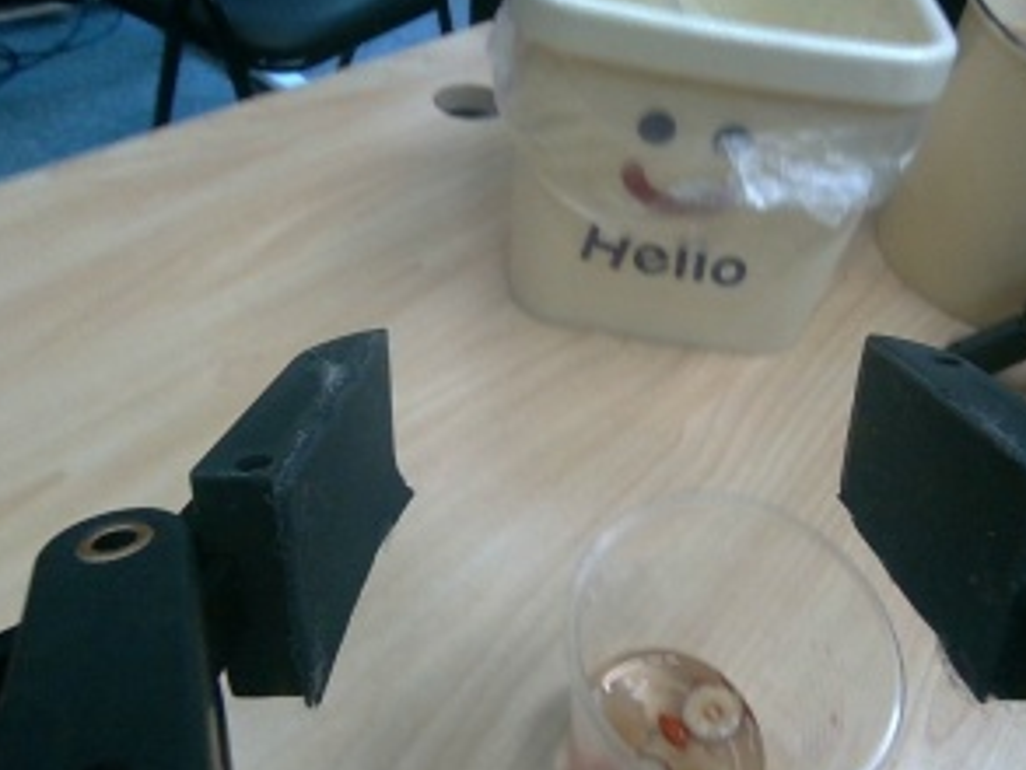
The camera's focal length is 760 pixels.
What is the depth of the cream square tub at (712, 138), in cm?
27.8
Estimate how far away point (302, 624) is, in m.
0.074
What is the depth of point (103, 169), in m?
0.401
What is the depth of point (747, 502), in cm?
17.9
